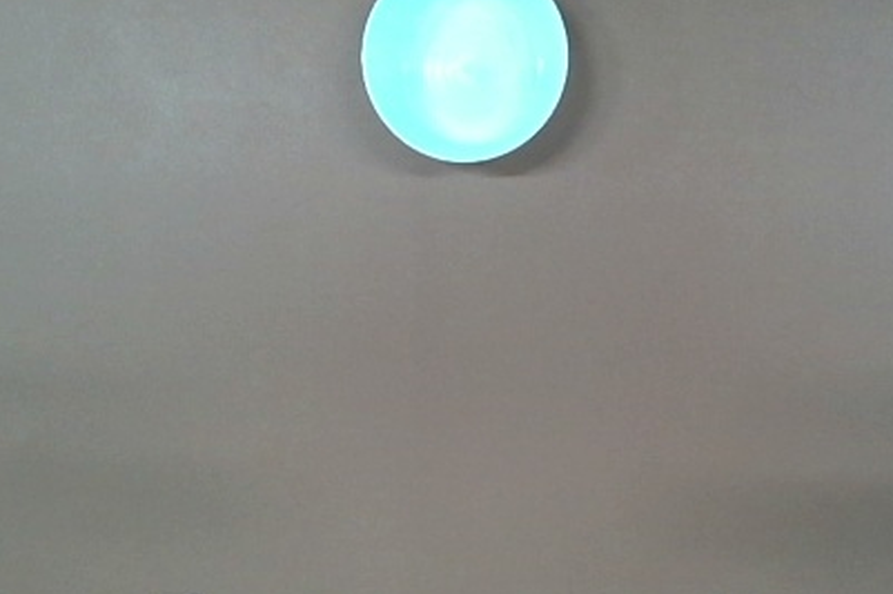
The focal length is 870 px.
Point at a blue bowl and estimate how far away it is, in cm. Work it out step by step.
Position in the image: (464, 36)
Endpoints: (361, 55), (566, 55)
Size in the image = 566 - 361 = 205 px
True size ~ 12.1 cm
Depth = focal length * true size / size in the image = 870 * 12.1 / 205 = 51.4 cm
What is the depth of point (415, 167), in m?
0.54
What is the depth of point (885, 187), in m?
0.52
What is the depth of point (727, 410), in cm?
54.7
